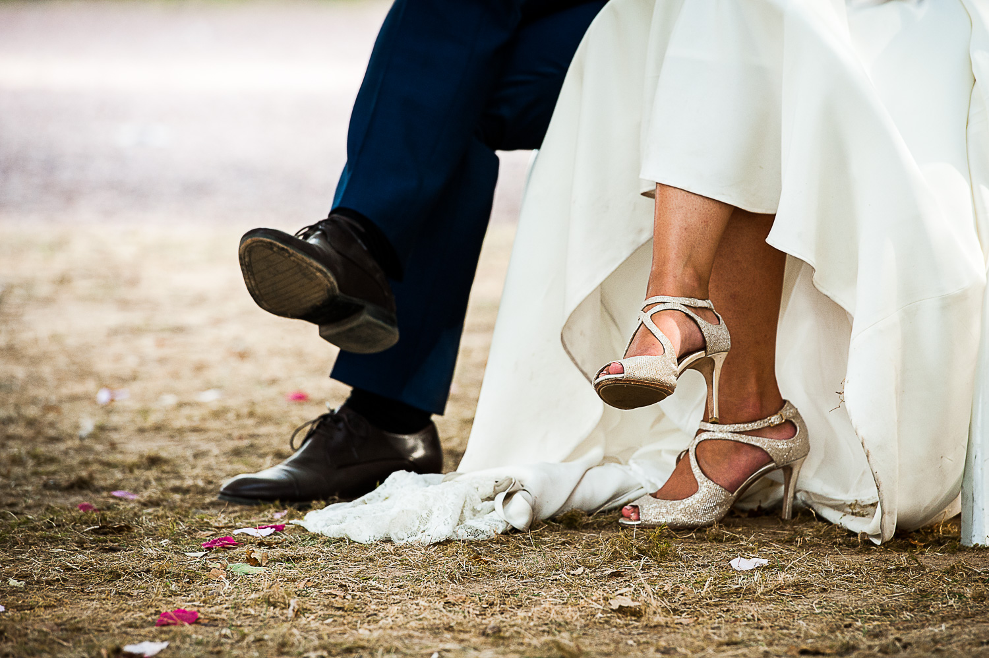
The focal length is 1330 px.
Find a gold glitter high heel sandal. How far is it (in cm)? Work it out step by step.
Pixel: (715, 493)
Opposite edges: (624, 525), (806, 430)
Apparent span = sqrt((806 - 624)^2 + (525 - 430)^2) = 205 px
Actual span: about 20.9 cm
Depth = focal length * actual span / apparent span = 1330 * 20.9 / 205 = 135.6 cm
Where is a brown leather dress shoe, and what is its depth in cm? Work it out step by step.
Pixel: (338, 462)
Opposite edges: (219, 490), (437, 436)
Apparent span = sqrt((437 - 219)^2 + (490 - 436)^2) = 225 px
Actual span: about 26.3 cm
Depth = focal length * actual span / apparent span = 1330 * 26.3 / 225 = 155.5 cm
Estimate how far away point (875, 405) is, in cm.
126.8
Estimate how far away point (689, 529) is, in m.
1.358
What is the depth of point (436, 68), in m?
1.542
